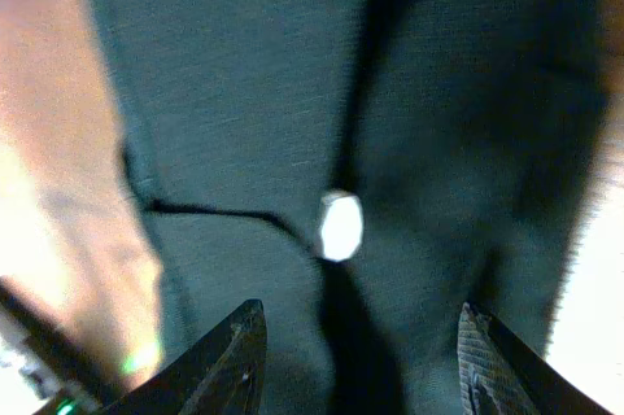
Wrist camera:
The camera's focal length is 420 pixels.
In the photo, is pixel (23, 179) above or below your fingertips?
above

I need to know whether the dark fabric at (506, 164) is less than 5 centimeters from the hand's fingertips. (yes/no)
no

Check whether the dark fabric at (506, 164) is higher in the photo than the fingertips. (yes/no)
yes

